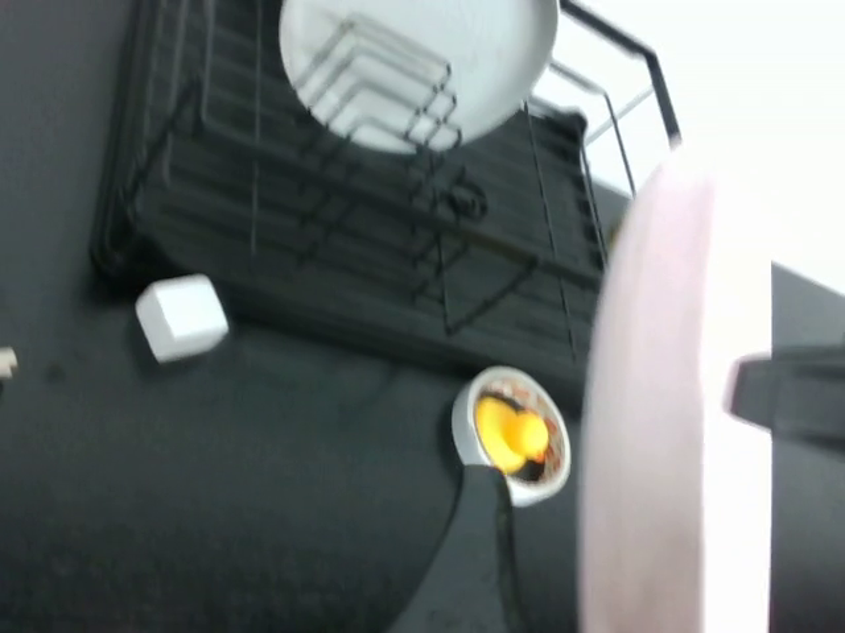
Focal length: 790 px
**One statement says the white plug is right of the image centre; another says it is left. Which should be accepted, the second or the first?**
the second

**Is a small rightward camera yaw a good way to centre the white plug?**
no

